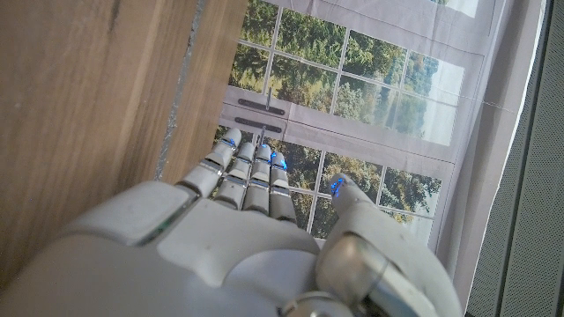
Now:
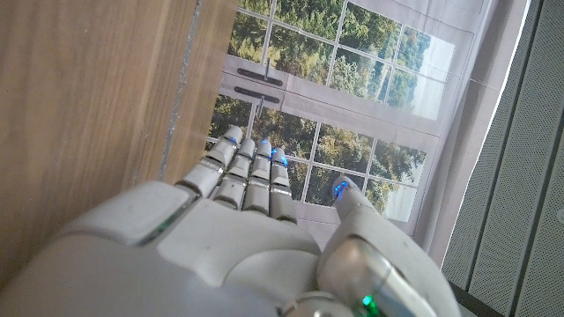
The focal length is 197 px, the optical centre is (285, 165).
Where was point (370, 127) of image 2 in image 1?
[378, 154]
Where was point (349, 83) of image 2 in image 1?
[354, 110]
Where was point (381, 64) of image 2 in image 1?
[387, 90]
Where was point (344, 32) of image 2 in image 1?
[347, 59]
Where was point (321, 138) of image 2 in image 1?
[326, 167]
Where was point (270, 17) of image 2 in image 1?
[272, 47]
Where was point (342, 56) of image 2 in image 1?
[346, 83]
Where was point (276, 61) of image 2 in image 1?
[277, 90]
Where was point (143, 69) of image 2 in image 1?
[115, 125]
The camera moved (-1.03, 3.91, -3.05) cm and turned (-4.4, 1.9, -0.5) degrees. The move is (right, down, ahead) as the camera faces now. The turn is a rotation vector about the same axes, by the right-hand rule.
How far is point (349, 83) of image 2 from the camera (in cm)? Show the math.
Match in image 1: (354, 110)
Lens distortion: small, but non-square pixels can throw off triangulation
Depth ≈ 59.2 cm
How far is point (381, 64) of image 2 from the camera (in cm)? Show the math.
Match in image 1: (387, 90)
Lens distortion: small, but non-square pixels can throw off triangulation
Depth ≈ 60.3 cm
